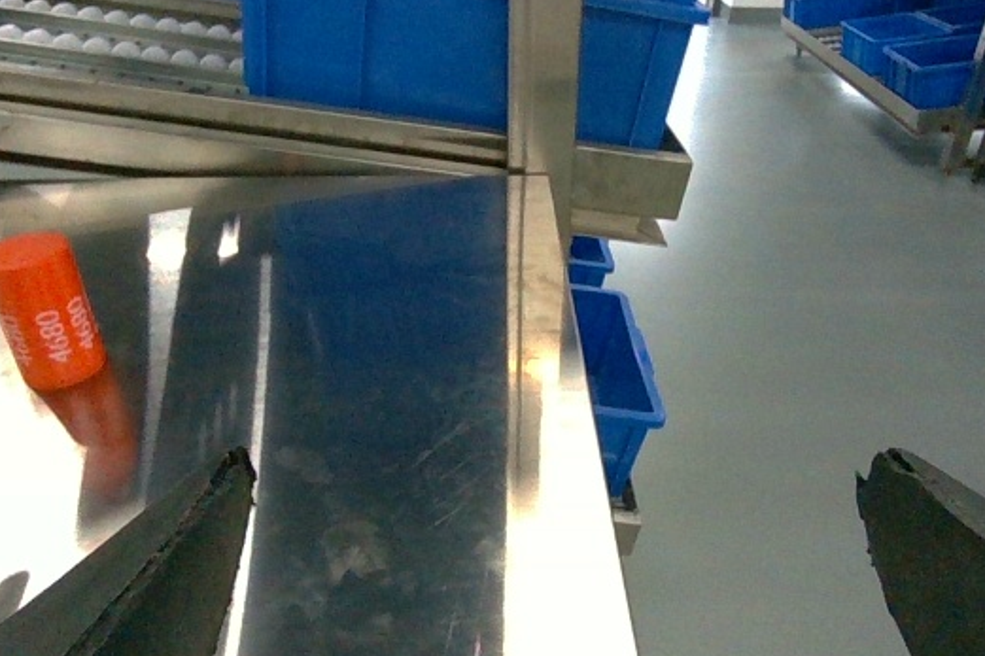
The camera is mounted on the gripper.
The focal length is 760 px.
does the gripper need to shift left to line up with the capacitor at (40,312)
yep
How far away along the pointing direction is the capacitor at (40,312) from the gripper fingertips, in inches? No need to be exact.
Something like 11 inches.
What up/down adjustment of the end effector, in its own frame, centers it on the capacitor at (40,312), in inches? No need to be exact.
You'd move 6 inches down.
